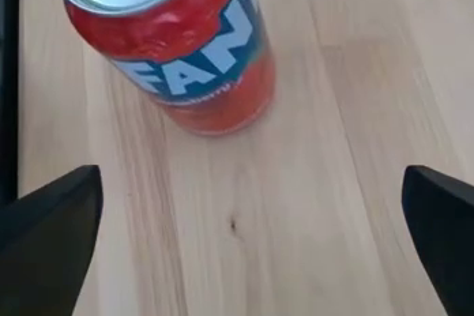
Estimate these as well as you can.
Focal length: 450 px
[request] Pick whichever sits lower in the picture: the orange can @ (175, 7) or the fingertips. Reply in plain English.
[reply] The fingertips are lower in the picture.
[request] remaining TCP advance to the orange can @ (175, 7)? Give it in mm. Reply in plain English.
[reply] The gripper's remaining advance to be level with the orange can @ (175, 7) is 40 mm.
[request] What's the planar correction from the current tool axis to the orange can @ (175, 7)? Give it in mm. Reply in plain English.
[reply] In the wrist camera view, aligning the jaws with the orange can @ (175, 7) takes a move of 23 mm to the left and 39 mm up.
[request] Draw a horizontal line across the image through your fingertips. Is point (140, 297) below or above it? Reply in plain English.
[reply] Point (140, 297) appears below the fingertips in the image.
